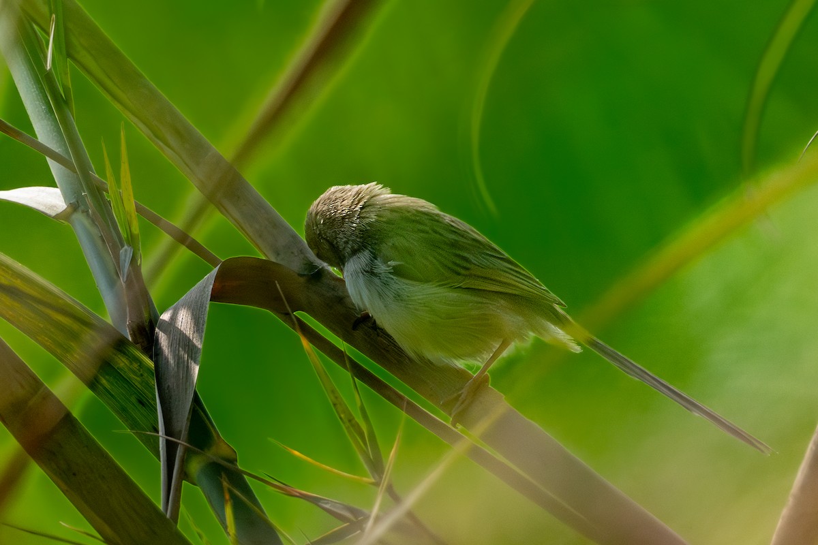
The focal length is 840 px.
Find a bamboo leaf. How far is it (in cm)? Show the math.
Position in the image: (178, 382)
Edge pixels: (166, 512), (213, 270)
Size in pixels = √((213 - 166)² + (512 - 270)²) = 247 px
Physical size ≈ 5.3 cm
Distance from the camera = focal length · physical size / size in pixels = 840 · 5.3 / 247 = 18.0 cm
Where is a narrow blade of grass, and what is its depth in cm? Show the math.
Position in the image: (340, 407)
Edge pixels: (278, 286), (380, 479)
Size in pixels = √((380 - 278)² + (479 - 286)²) = 218 px
Physical size ≈ 4.7 cm
Distance from the camera = focal length · physical size / size in pixels = 840 · 4.7 / 218 = 18.1 cm
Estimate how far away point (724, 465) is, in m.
0.26
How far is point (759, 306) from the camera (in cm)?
27.1
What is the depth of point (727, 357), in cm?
26.8
